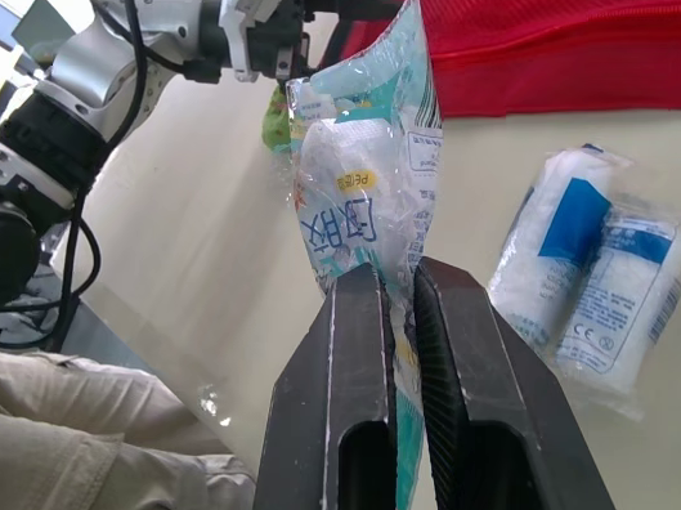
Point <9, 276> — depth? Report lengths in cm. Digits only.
32

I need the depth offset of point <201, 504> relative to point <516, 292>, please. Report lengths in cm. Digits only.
50

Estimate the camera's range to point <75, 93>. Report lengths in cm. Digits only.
34

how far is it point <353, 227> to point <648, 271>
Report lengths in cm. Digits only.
14

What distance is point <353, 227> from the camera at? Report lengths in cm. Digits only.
10

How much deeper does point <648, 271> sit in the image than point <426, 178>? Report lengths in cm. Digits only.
8

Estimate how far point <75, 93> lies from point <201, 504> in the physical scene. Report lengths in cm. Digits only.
59

